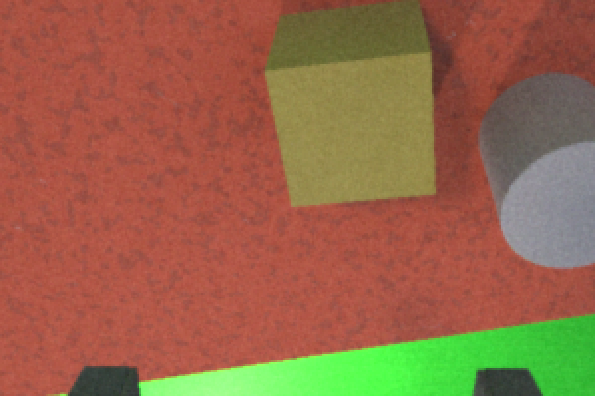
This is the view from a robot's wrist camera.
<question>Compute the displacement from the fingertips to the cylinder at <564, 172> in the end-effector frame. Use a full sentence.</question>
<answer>Getting the fingertips onto the cylinder at <564, 172> requires moving 3.1 inches to the right, 0.2 inches up and 3.7 inches forward.</answer>
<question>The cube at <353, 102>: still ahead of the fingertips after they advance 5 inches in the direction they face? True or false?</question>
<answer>false</answer>
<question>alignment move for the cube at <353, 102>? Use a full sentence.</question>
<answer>The in-plane displacement between the gripper axis and the cube at <353, 102> amounts to 0.5 inches to the right and 1.0 inches up.</answer>
